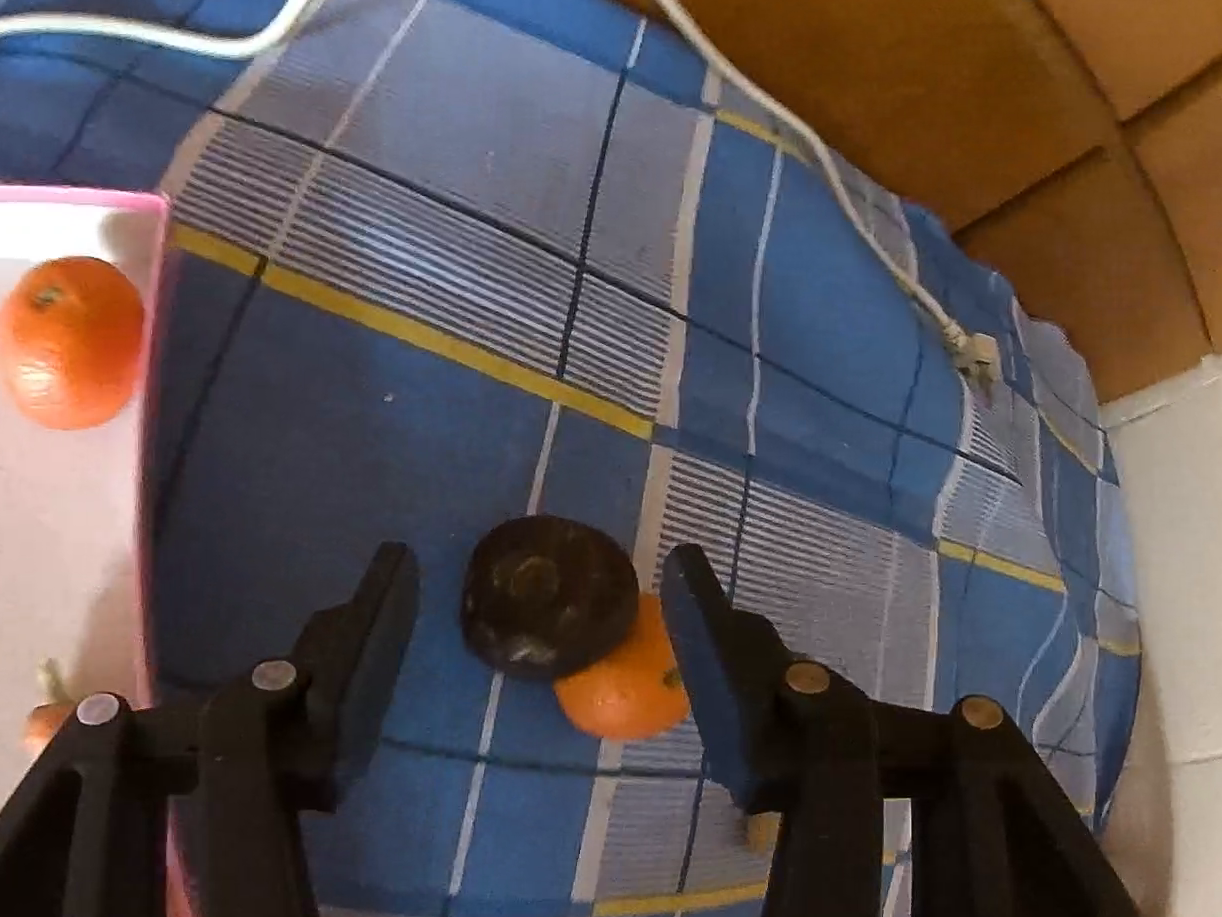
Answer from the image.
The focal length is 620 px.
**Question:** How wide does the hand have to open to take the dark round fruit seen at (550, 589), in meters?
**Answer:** Approximately 0.04 meters.

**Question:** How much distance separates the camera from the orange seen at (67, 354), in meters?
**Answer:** Approximately 0.10 meters.

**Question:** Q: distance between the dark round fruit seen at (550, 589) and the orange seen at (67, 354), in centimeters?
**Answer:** Approximately 12 centimeters.

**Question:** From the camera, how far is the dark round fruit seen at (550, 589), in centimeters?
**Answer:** Approximately 13 centimeters.

